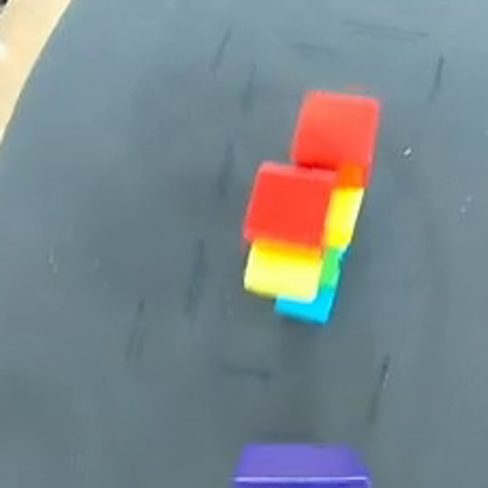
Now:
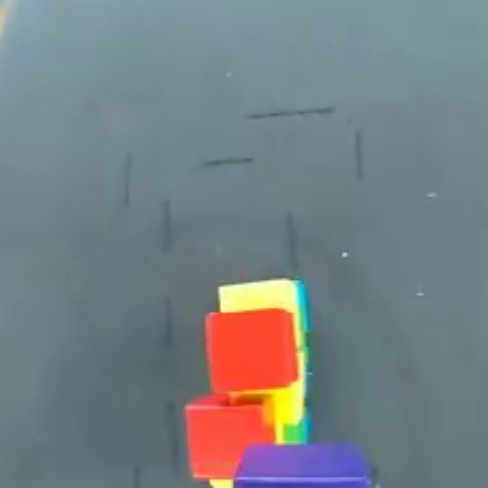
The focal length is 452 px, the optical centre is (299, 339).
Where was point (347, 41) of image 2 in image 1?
out of view
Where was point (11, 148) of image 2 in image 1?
[113, 4]
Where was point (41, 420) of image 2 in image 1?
[59, 245]
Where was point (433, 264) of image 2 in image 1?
[485, 183]
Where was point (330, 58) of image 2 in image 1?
[428, 2]
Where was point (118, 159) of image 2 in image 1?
[216, 30]
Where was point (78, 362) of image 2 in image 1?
[118, 193]
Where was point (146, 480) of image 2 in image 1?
[149, 323]
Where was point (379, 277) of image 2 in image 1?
[434, 179]
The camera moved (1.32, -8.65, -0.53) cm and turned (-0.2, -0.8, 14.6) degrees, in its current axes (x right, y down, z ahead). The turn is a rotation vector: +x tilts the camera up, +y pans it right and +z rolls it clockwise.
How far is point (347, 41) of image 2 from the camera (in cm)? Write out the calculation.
Match in image 1: out of view, so can't triangulate
Depth by eye ≈ 27.7 cm
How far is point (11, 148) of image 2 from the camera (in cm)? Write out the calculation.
Match in image 1: (113, 4)
Lens distortion: too large to triangulate
Depth by eye ≈ 30.2 cm
